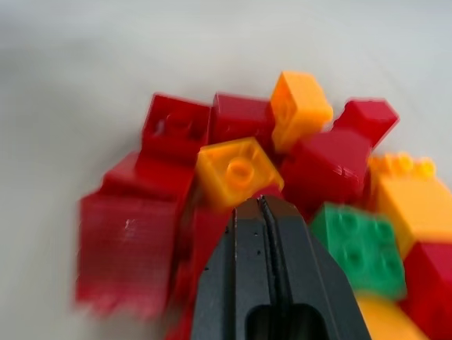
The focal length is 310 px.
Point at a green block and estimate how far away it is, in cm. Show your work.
Position in the image: (358, 238)
Edges: (333, 204), (402, 297)
Apparent size = sqrt((402 - 333)^2 + (297 - 204)^2) = 116 px
Actual size ≈ 4.2 cm
Distance = focal length * actual size / apparent size = 310 * 4.2 / 116 = 11.2 cm
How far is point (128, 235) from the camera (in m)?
0.100
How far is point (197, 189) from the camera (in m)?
0.135
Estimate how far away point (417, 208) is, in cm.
13.8
